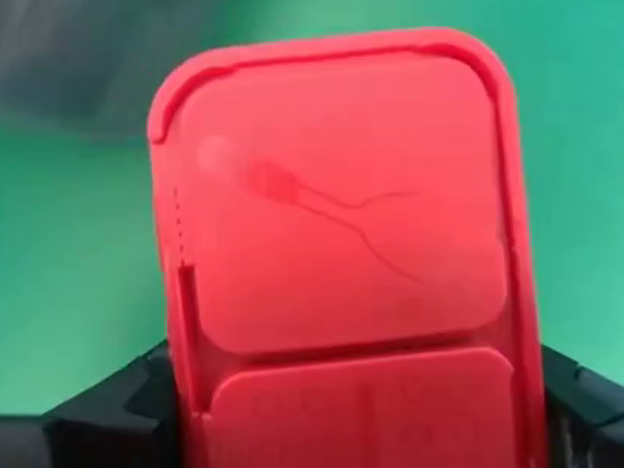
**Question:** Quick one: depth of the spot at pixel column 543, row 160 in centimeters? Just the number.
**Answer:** 15.1

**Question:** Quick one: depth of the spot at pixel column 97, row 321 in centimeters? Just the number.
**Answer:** 14.5

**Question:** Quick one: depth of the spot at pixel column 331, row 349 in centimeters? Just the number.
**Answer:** 6.2

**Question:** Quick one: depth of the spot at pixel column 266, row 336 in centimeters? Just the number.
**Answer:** 6.1

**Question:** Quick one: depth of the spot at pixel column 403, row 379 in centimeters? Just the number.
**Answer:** 6.2

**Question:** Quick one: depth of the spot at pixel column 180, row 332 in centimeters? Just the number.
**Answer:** 6.2

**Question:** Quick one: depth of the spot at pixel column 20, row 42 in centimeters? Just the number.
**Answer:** 13.9

